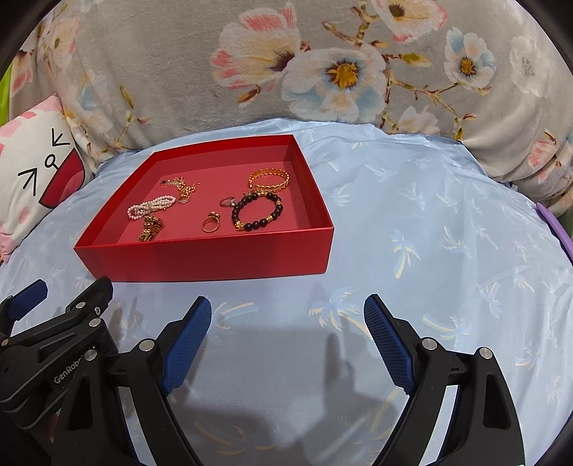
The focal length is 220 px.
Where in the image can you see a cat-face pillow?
[32,172]

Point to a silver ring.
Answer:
[227,202]

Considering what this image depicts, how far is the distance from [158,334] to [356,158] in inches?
14.00

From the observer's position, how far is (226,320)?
15.2cm

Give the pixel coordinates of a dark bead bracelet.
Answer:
(257, 212)

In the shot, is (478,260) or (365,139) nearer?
(478,260)

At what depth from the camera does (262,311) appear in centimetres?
15.9

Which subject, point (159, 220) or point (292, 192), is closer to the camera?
point (159, 220)

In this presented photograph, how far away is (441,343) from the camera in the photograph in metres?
0.127

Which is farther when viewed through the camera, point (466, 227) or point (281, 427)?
point (466, 227)

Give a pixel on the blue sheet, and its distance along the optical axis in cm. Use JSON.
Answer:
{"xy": [429, 233], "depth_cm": 22.0}

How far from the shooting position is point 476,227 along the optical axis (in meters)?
0.237

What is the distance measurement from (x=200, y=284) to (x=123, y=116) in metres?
0.500

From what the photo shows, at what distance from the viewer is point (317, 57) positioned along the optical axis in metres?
0.315

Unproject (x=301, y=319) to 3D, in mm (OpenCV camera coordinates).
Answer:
(10, 57, 155)

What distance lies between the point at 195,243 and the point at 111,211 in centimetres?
16.1

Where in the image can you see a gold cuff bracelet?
[269,179]

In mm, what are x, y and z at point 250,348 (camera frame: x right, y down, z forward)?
(-25, 73, 137)

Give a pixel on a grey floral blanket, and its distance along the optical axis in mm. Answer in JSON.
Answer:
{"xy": [286, 72], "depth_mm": 343}

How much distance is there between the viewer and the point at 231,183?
30.5 cm

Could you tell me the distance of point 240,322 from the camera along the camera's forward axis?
0.151m

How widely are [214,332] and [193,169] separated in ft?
0.964

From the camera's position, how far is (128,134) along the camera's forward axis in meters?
0.401
